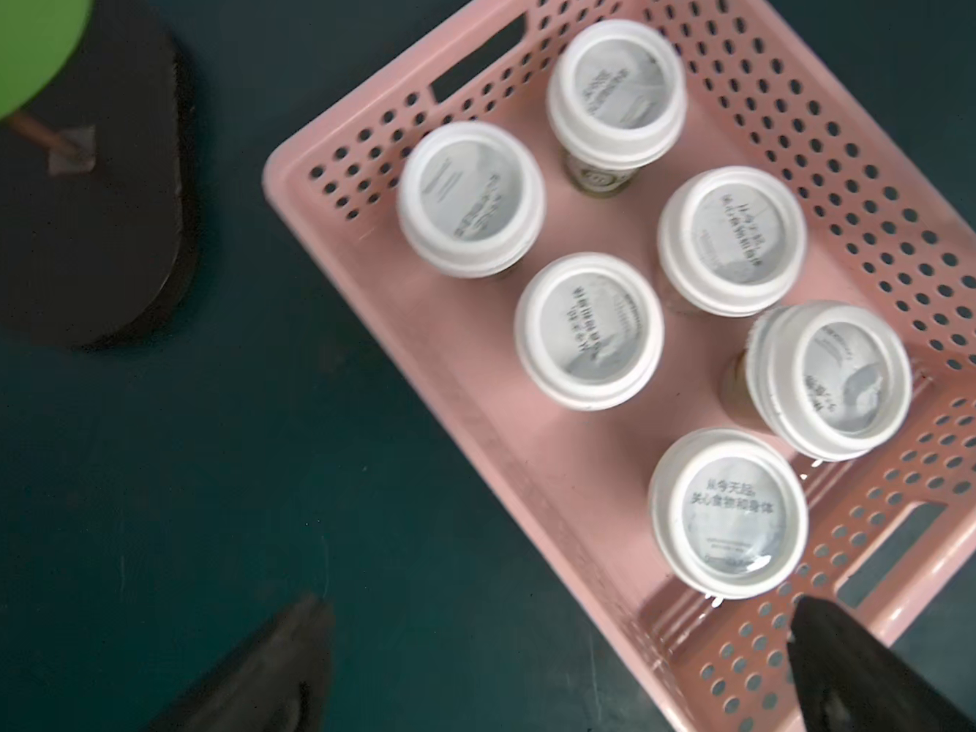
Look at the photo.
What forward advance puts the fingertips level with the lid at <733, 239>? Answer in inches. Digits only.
7.1

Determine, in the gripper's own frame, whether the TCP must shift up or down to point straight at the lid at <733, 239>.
up

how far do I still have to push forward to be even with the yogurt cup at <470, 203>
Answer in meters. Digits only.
0.177

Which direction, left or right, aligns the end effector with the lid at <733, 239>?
right

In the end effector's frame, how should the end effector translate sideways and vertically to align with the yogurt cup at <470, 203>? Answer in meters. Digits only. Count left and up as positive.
(0.044, 0.040)

